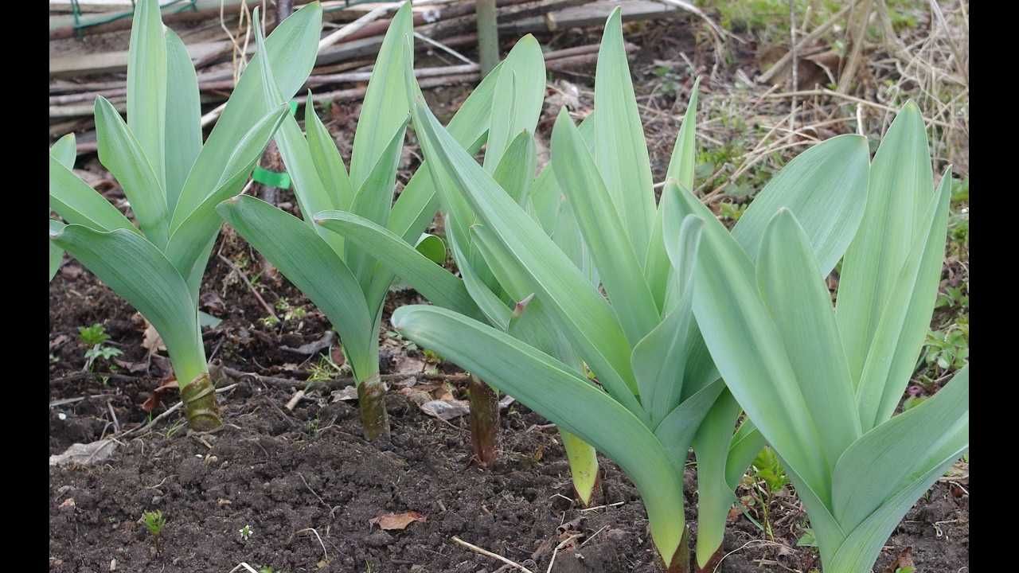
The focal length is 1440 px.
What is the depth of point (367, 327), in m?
1.30
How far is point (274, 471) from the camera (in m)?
1.33
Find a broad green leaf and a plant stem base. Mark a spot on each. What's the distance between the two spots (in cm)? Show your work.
Broad green leaf: at (536, 260), depth ≈ 106.6 cm
Plant stem base: at (483, 421), depth ≈ 132.7 cm
Offset in the image plane ≈ 15.0 cm
Depth offset = 132.7 - 106.6 = 26.1 cm
Distance = √(offset in the image plane² + depth offset²) = √(15.0² + 26.1²) = 30.1 cm
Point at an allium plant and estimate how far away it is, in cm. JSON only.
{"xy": [634, 296], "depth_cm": 106.4}
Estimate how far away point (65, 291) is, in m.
1.77
